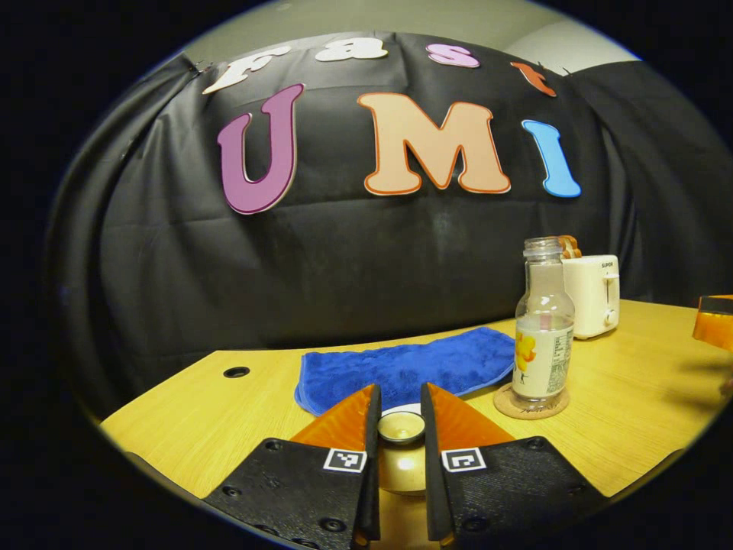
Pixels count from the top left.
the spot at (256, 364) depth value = 40.3 cm
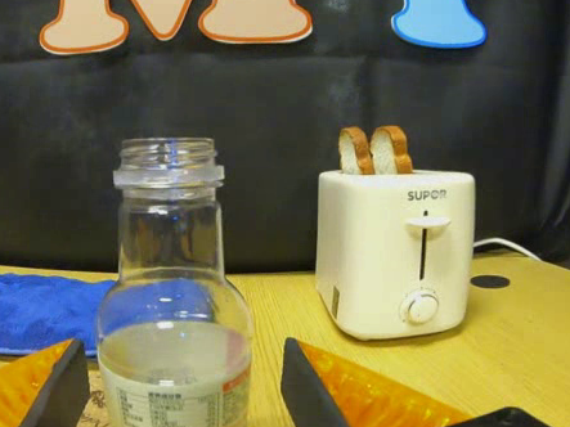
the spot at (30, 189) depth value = 50.2 cm
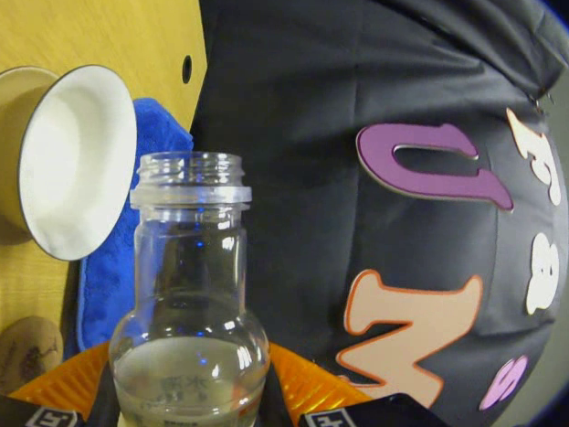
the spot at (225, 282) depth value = 8.9 cm
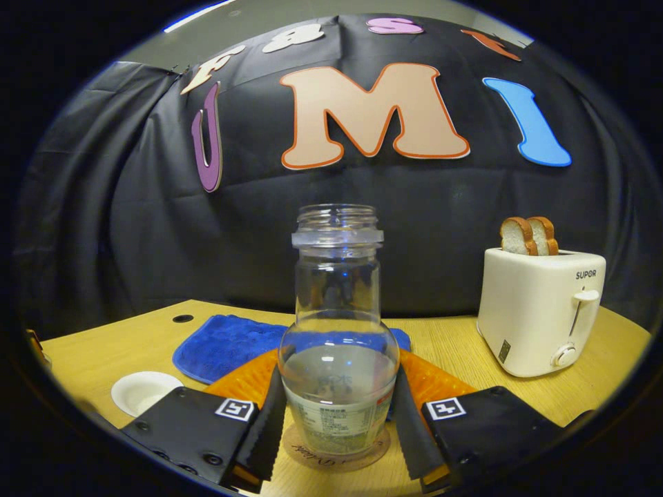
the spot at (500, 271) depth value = 24.2 cm
